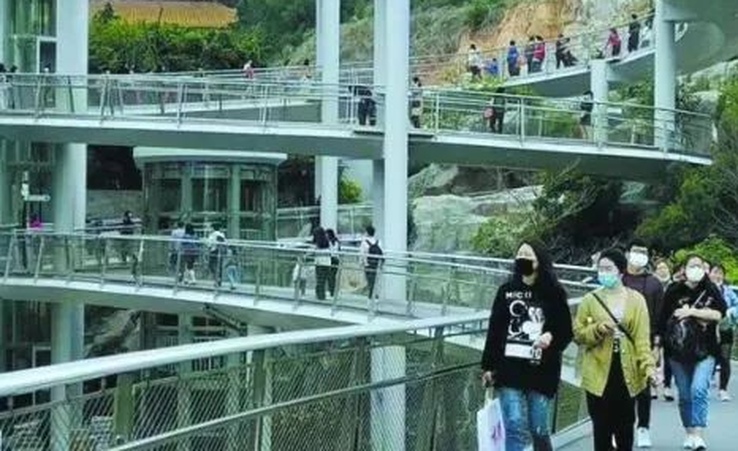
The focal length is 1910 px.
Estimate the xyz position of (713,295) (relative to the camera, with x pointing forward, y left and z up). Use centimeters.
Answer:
(1709, -308, -62)

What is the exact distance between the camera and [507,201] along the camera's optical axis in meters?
62.8

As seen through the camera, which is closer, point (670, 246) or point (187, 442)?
point (187, 442)

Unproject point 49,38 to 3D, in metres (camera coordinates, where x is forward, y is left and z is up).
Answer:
(48.87, 8.18, 4.79)

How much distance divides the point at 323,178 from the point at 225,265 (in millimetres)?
13449

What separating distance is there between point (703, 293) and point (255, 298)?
2135 centimetres

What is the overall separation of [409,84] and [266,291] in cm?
806

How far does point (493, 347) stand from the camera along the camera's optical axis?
1207cm

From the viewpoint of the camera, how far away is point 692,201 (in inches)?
1751

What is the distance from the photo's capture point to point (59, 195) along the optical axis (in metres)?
48.5

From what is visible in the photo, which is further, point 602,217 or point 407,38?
point 602,217

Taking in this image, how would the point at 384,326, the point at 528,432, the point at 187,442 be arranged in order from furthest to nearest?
the point at 528,432 → the point at 384,326 → the point at 187,442

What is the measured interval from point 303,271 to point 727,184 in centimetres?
1231

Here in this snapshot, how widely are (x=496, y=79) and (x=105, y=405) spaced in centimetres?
5320

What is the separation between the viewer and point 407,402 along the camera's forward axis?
474 inches

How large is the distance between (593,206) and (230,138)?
1156 cm

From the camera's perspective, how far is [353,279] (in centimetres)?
3537

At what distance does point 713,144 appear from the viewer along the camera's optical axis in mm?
45763

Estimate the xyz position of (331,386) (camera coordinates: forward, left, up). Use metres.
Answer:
(10.39, 0.20, -0.88)

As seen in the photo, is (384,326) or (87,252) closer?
(384,326)

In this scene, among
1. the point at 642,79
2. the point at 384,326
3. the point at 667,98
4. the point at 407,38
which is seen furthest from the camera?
the point at 642,79

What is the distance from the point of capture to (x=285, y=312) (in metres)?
36.6

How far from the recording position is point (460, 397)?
1357 centimetres
